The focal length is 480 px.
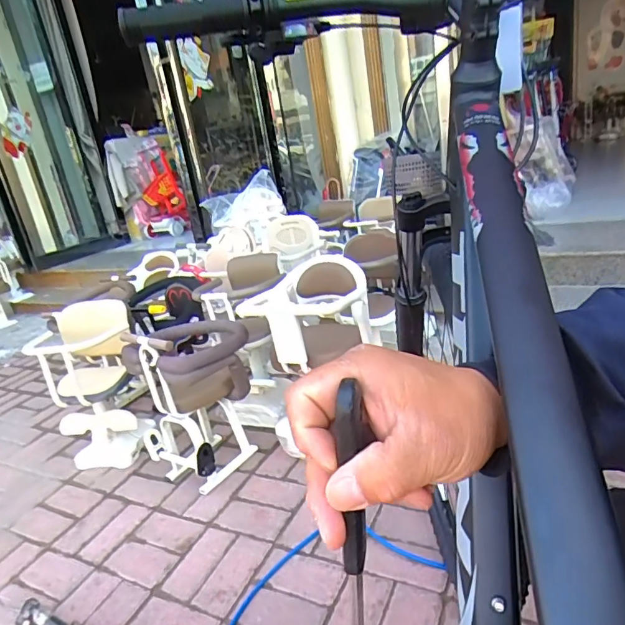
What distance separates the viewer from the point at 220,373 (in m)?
1.270

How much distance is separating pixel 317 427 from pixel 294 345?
988 millimetres

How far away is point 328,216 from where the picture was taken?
2.225 metres

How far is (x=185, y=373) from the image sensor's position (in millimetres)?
1181

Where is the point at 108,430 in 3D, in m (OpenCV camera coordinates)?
(-0.629, 0.364, 1.470)

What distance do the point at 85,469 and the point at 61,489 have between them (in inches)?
3.33

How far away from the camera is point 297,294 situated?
1418 millimetres

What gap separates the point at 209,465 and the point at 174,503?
0.149 metres

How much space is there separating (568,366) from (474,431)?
7.7 centimetres

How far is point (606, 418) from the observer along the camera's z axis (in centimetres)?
26.8

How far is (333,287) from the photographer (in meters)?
1.366

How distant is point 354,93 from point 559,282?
122.1 centimetres

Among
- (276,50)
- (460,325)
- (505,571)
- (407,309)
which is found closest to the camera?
(505,571)

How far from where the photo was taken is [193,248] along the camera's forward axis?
83.46 inches

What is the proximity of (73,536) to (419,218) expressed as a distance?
1194 mm

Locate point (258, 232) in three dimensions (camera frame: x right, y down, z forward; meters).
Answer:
(-0.250, -0.367, 2.185)

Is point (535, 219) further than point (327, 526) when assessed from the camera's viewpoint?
Yes

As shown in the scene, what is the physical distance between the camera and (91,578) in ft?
3.566

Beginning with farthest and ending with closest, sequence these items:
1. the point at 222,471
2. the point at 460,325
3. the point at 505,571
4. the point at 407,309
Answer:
1. the point at 222,471
2. the point at 407,309
3. the point at 460,325
4. the point at 505,571

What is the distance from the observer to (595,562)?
225 millimetres

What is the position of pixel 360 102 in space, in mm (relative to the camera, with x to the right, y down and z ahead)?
(205, -892, 2022)

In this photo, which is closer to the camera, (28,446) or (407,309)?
(407,309)

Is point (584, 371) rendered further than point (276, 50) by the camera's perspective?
No
